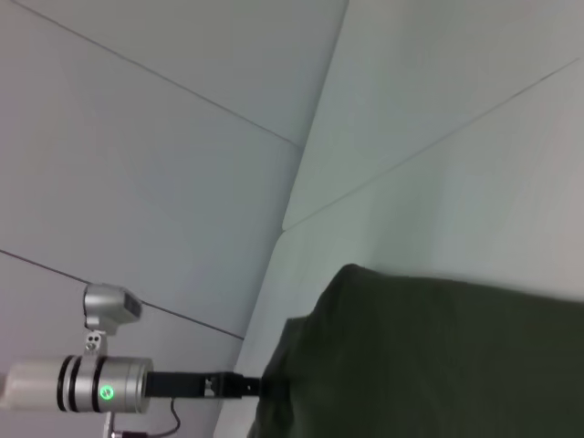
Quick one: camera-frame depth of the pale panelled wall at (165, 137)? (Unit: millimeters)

999 mm

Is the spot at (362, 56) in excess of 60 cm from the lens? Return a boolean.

true

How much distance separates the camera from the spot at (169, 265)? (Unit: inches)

37.3 in

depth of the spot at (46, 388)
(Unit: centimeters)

51.1 cm

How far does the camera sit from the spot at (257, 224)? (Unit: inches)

40.7 in

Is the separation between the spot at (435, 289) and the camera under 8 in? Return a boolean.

false

